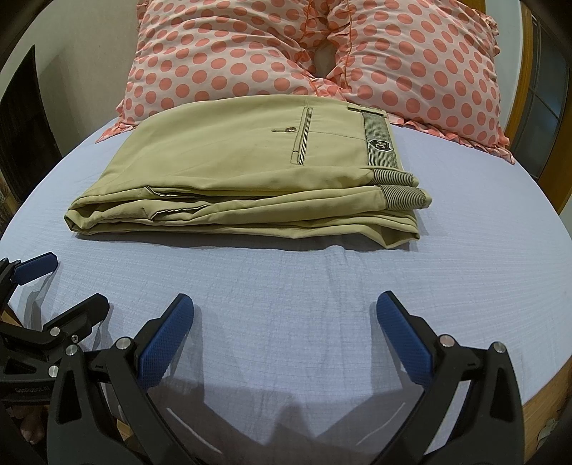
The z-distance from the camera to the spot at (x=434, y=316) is 4.1 in.
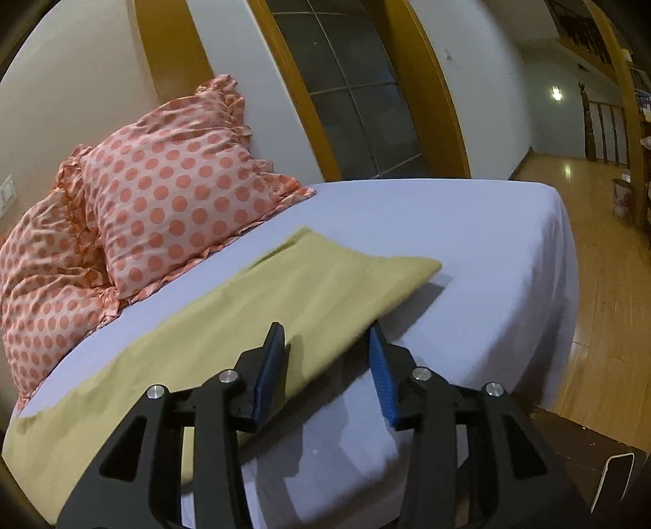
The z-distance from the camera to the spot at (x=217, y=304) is 7.8 in.
